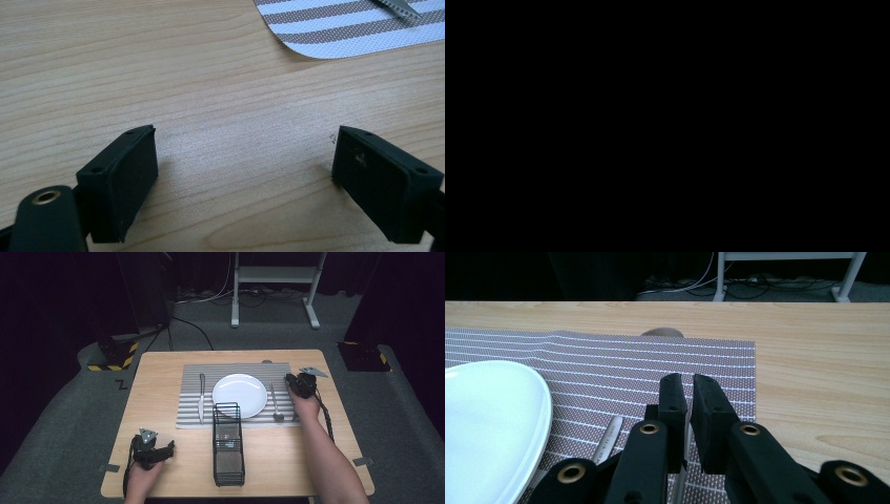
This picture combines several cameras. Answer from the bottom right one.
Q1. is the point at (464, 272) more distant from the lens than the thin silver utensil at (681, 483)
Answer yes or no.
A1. Yes

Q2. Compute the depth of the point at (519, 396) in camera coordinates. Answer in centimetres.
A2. Approximately 18.7 cm

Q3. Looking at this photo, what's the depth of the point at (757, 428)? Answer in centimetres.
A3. Approximately 7.1 cm

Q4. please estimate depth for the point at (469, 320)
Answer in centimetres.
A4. Approximately 33.6 cm

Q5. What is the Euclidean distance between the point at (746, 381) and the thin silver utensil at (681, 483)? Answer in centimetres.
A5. Approximately 9.5 cm

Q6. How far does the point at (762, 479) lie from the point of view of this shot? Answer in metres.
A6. Approximately 0.052 m

